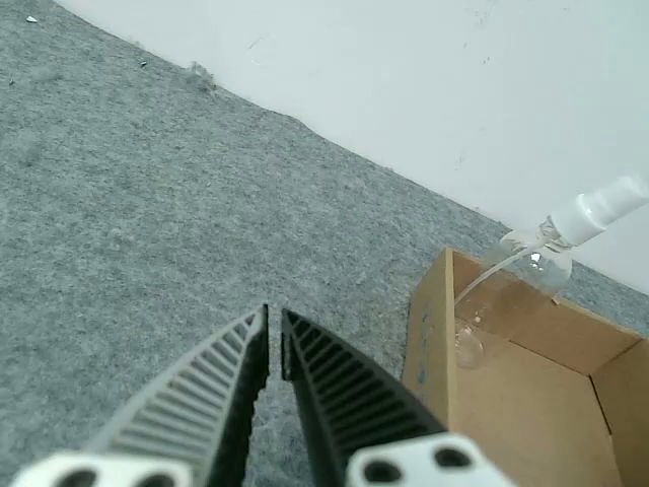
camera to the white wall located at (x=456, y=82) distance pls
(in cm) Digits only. 47.0
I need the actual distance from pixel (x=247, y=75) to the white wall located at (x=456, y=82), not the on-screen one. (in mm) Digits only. 223
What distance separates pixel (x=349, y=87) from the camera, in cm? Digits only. 49.6
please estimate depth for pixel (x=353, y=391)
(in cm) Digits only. 10.1
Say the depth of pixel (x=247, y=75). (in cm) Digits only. 50.8
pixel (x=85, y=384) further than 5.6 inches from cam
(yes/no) yes
